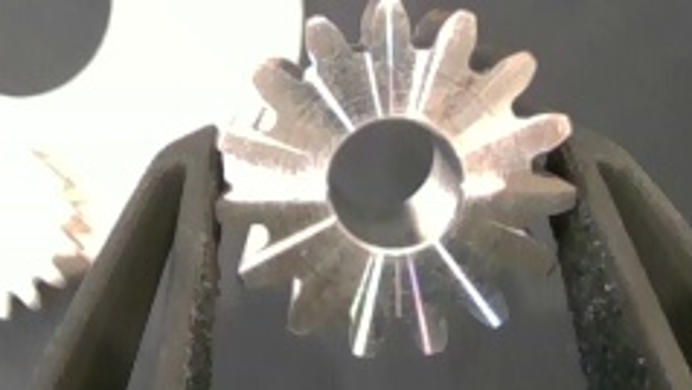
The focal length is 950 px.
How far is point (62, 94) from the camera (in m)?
0.247
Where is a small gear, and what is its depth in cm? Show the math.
Position in the image: (393, 257)
Edge pixels: (228, 176), (550, 176)
Apparent size = 550 − 228 = 322 px
True size ≈ 3.7 cm
Depth = focal length × true size ÷ apparent size = 950 × 3.7 ÷ 322 = 10.9 cm
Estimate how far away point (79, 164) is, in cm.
24.4
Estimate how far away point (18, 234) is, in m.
0.229
